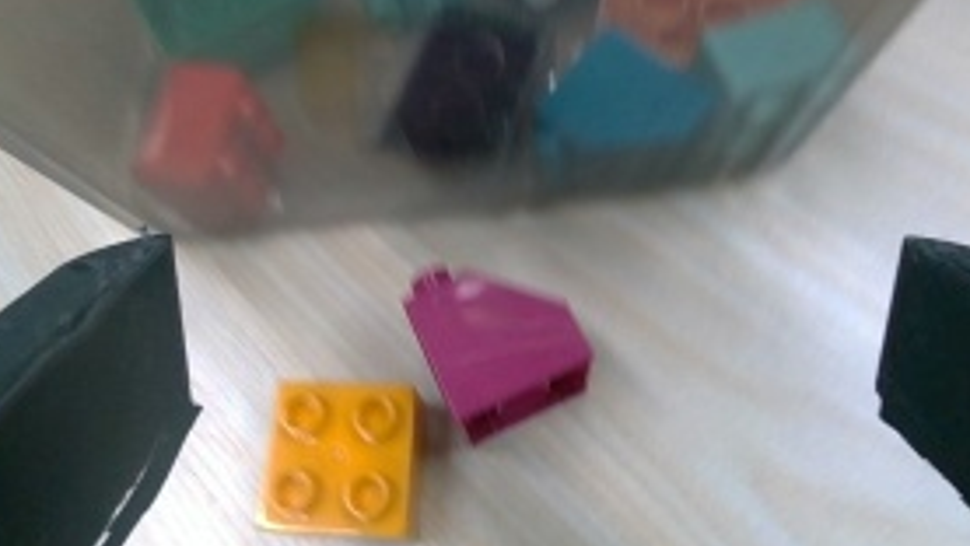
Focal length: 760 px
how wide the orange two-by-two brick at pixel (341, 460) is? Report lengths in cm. 3.3cm
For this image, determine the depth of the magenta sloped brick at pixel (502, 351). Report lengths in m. 0.157m
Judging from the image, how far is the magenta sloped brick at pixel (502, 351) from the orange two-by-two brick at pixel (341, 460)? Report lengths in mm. 42mm
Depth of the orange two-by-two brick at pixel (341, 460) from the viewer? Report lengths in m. 0.162m
